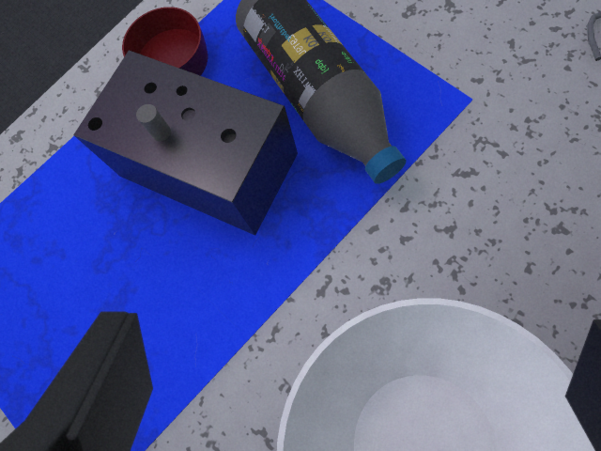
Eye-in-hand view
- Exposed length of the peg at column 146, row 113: 1.1 inches
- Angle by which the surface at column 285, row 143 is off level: 90 deg
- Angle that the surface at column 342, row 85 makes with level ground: 3 deg
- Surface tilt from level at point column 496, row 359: 59 deg
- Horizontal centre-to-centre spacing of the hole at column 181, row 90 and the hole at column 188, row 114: 0.9 inches
